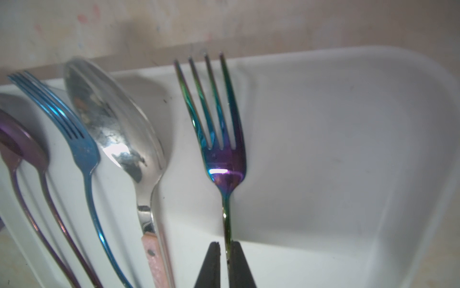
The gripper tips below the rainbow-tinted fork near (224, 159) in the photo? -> Yes
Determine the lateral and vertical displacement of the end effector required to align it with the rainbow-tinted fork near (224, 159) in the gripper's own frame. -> Left: 0.3 inches, then up: 1.9 inches
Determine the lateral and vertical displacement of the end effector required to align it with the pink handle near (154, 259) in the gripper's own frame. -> Left: 2.3 inches, then down: 1.3 inches
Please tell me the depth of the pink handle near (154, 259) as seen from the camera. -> 4.6 inches
